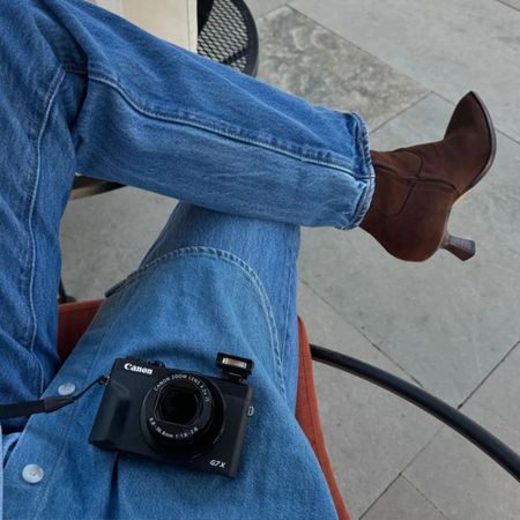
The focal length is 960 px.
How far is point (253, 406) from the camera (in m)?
0.736
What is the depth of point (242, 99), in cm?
82.6
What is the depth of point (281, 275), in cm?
84.3
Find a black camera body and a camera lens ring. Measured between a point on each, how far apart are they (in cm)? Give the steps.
Black camera body: at (177, 413), depth ≈ 72.1 cm
Camera lens ring: at (193, 425), depth ≈ 70.4 cm
Difference in the image plane ≈ 1.5 cm
Depth difference = 72.1 - 70.4 = 1.7 cm
Total distance = sqrt(difference in the image plane^2 + depth difference^2) = sqrt(1.5^2 + 1.7^2) = 2.3 cm
